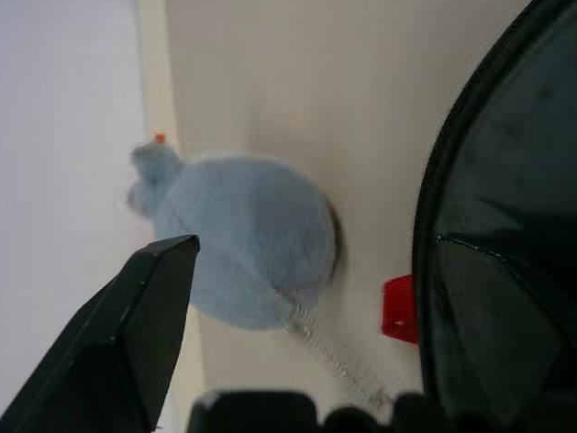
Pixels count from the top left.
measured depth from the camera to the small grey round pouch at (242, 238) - 0.132 meters
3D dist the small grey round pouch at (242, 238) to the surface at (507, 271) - 0.085 meters
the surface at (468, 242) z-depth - 0.089 meters
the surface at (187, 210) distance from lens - 0.142 meters
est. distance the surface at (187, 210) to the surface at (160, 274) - 0.069 meters
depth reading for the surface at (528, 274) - 0.071 meters
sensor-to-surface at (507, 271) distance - 0.073 meters
